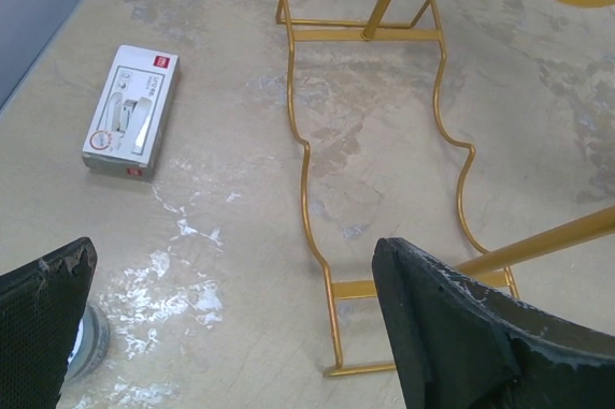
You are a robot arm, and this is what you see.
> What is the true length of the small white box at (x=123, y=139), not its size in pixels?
I'd say 11.3 centimetres.
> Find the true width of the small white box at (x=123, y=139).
5.8 centimetres
